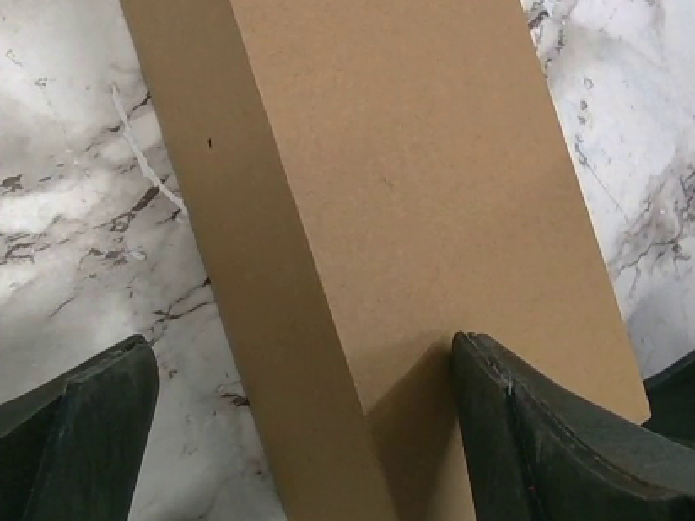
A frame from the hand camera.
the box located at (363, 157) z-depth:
14 centimetres
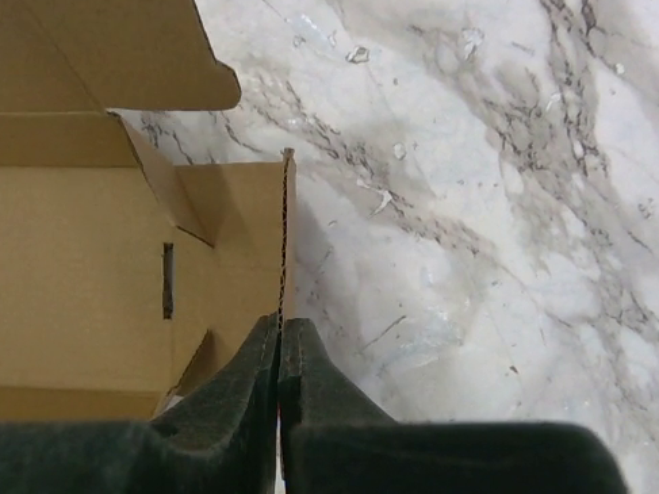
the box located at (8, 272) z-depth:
21 centimetres
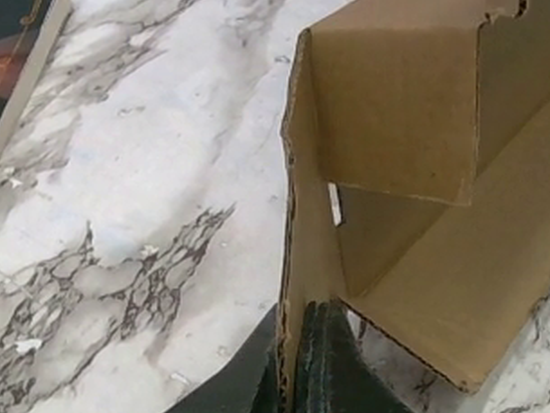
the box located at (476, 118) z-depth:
16 centimetres
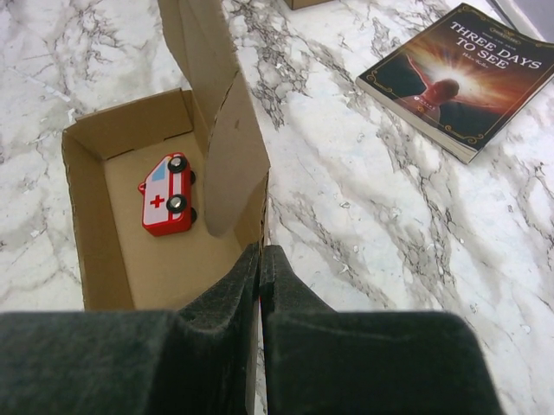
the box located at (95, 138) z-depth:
29 centimetres
